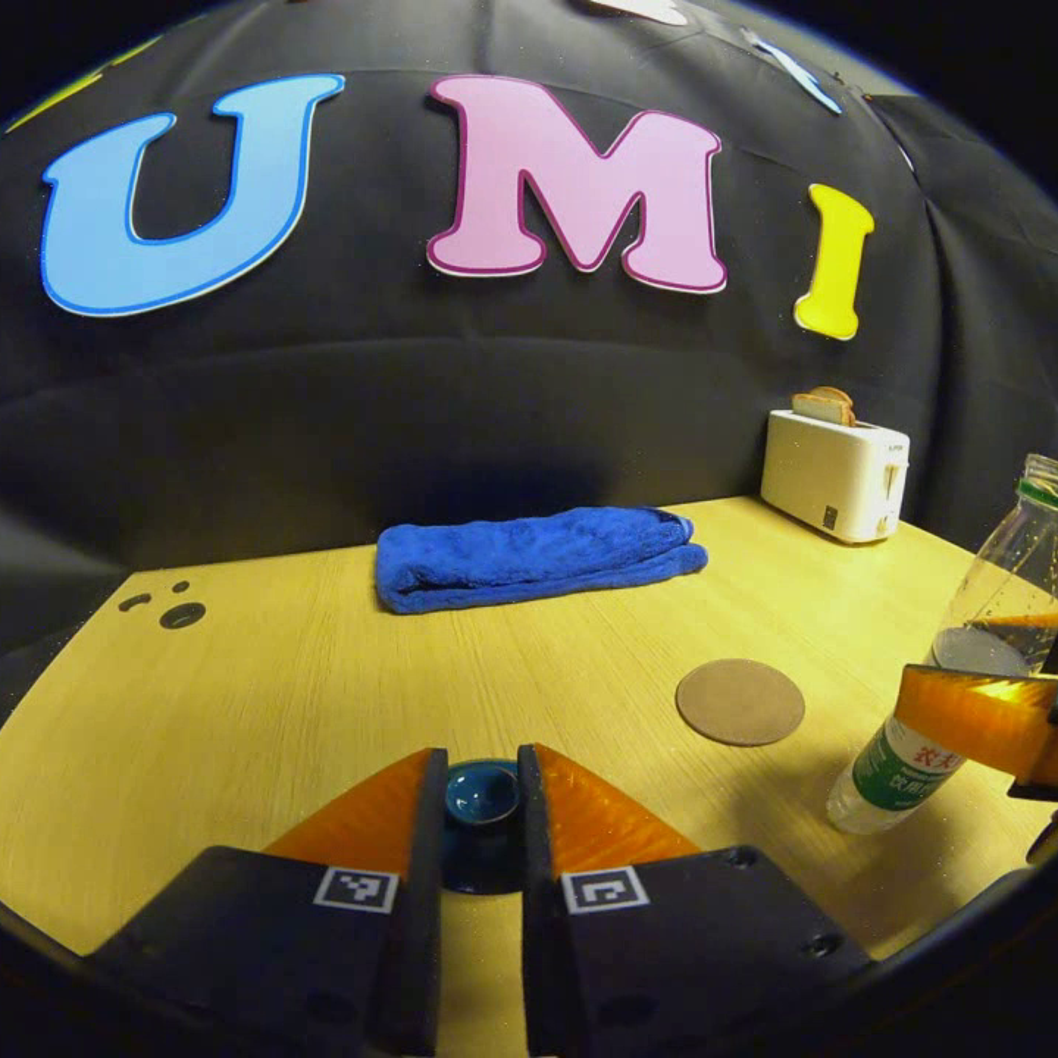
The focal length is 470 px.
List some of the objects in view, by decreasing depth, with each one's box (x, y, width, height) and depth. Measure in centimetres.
1. blue towel: [376, 507, 331, 107], 44.4 cm
2. white toaster: [761, 410, 149, 134], 41.8 cm
3. round brown coaster: [676, 658, 129, 88], 26.1 cm

